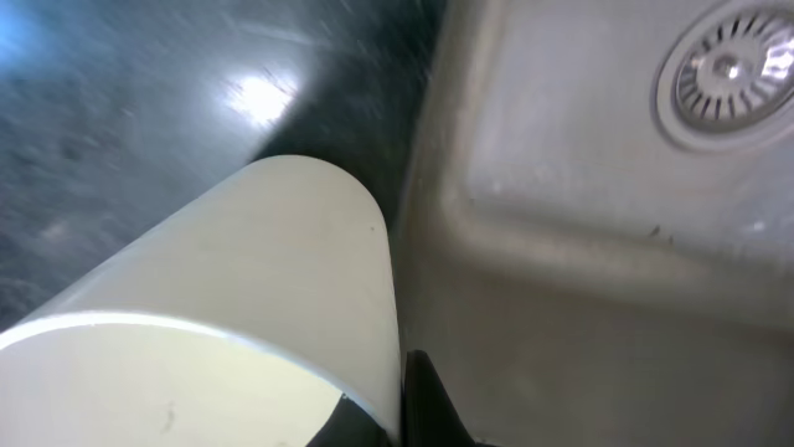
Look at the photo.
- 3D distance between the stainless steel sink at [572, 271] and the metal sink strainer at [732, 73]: 17.8 centimeters
